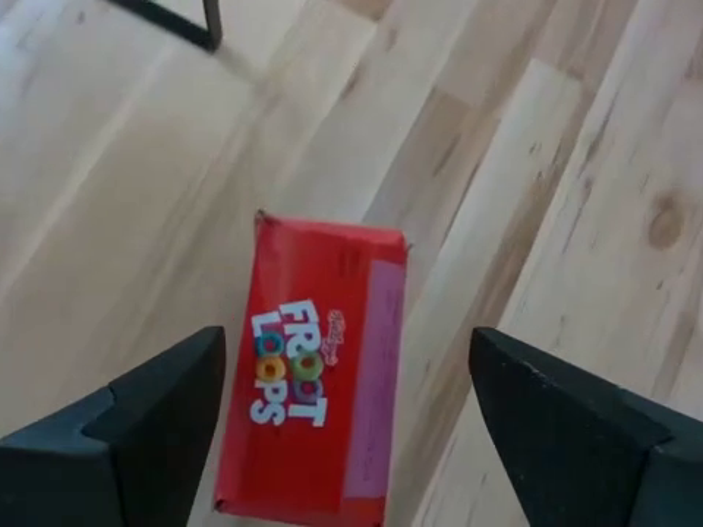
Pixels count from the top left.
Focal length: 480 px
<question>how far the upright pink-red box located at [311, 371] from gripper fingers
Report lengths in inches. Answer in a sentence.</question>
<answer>The upright pink-red box located at [311, 371] lies roughly 0.5 in from the fingertips.</answer>
